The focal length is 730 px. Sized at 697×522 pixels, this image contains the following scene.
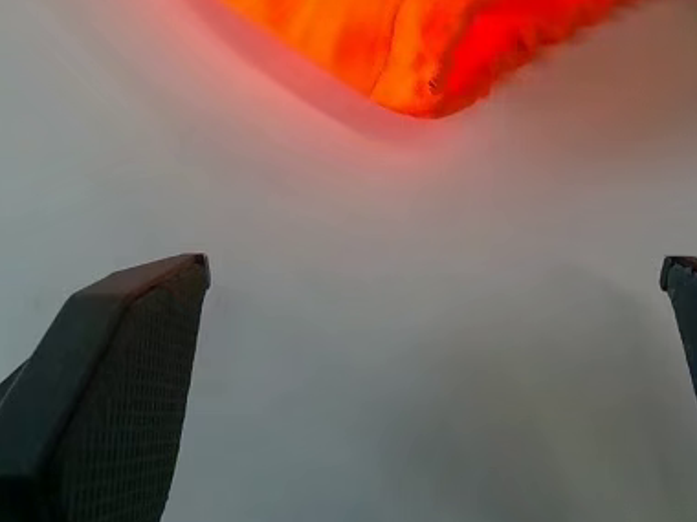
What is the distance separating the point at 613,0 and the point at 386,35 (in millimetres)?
64

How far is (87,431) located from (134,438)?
1.0 centimetres

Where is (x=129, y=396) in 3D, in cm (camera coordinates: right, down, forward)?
(-2.2, 1.3, 7.3)

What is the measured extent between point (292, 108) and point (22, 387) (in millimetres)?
104

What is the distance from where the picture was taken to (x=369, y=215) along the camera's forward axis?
0.14 metres

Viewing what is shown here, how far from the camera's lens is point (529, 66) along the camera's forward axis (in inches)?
6.28

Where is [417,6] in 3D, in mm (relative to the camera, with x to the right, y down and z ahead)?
(14, -50, 139)

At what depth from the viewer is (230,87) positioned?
0.545ft

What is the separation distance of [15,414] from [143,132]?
0.338 ft

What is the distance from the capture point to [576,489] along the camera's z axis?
0.10m

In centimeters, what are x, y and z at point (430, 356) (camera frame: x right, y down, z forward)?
(1.3, 1.5, 11.4)

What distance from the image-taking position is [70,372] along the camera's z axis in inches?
2.64

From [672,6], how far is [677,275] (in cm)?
10.9

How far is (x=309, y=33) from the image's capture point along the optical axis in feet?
0.51

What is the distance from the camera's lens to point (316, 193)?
0.468ft

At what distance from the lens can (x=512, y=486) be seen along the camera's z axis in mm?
103

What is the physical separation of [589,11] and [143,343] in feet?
0.45

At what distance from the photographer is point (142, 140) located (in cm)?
15.6
